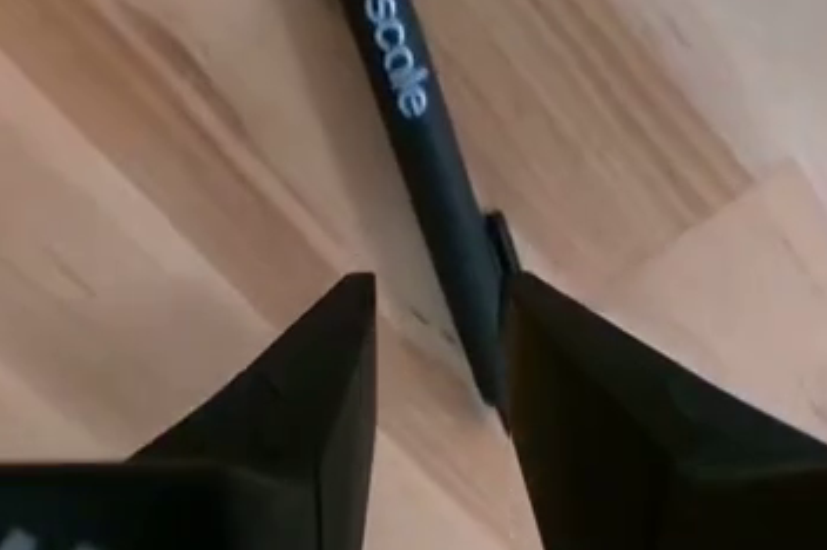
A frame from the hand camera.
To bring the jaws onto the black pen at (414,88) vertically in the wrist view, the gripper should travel 2.6 cm up.
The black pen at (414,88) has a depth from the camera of 11.9 cm.
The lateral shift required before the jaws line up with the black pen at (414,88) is 0.4 cm left.
